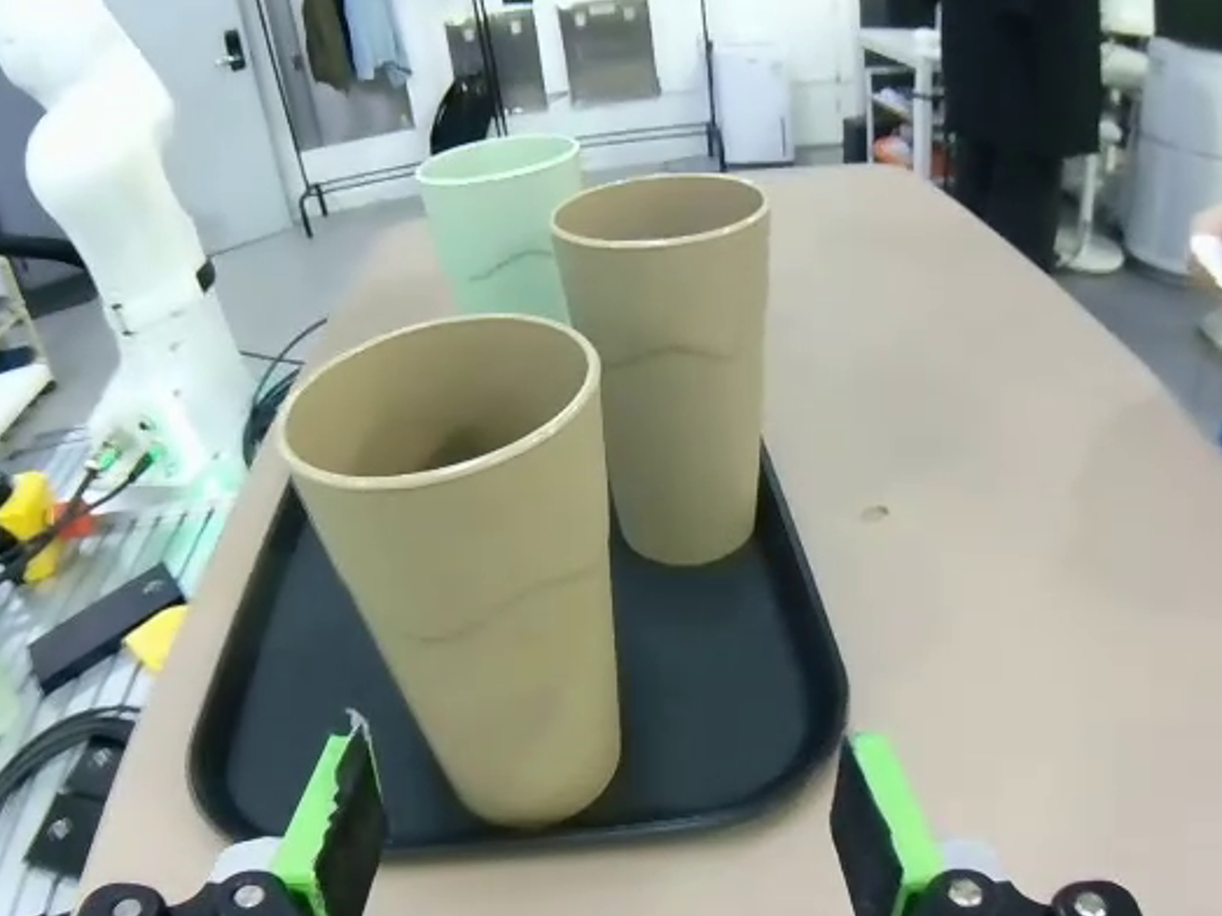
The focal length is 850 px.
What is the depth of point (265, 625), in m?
0.379
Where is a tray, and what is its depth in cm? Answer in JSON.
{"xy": [732, 667], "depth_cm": 32.9}
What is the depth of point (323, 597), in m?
0.393
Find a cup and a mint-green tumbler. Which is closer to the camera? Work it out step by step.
Cup: pixel (664, 253), depth ≈ 27.8 cm
Mint-green tumbler: pixel (491, 192), depth ≈ 38.1 cm
Comparison: 27.8 < 38.1
Answer: cup
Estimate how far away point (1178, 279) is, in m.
2.406
